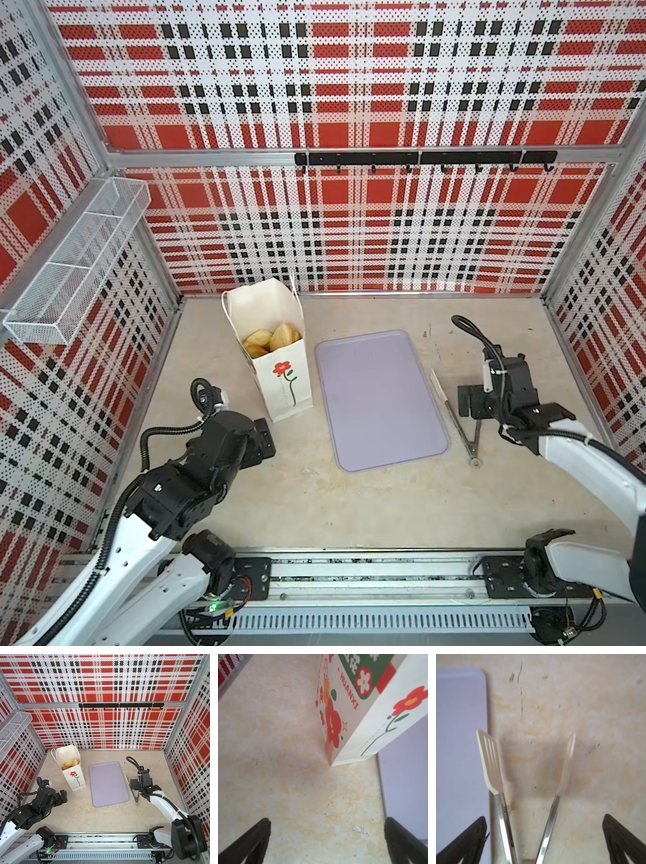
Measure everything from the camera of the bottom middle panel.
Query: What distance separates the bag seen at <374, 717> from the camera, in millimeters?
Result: I'd estimate 142 mm.
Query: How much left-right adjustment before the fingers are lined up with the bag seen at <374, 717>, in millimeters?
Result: For the bag seen at <374, 717>: 59 mm to the right.
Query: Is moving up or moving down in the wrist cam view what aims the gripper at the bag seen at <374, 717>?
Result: Looks like up.
